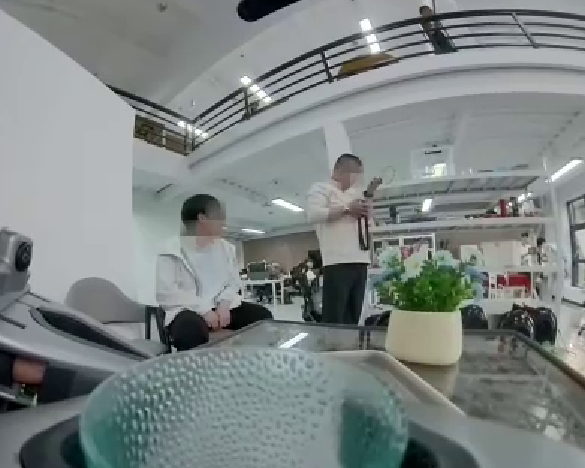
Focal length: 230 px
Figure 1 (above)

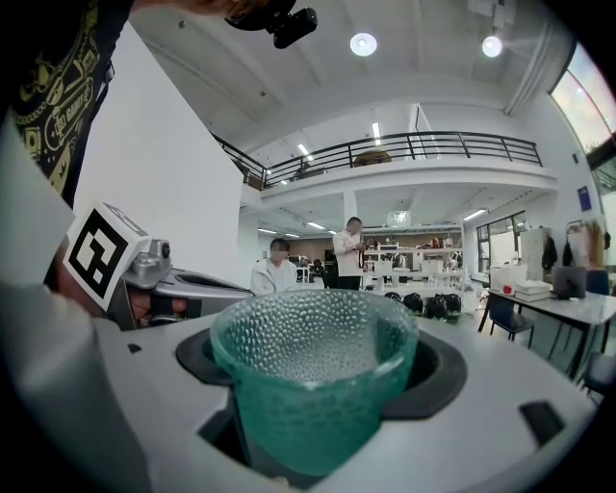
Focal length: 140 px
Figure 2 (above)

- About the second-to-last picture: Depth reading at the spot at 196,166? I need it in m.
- Its depth is about 3.55 m.
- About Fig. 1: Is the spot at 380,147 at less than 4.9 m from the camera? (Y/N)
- Y
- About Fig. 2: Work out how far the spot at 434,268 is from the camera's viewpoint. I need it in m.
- Depth: 2.05 m.
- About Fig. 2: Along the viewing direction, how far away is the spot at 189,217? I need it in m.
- I'd estimate 1.02 m.
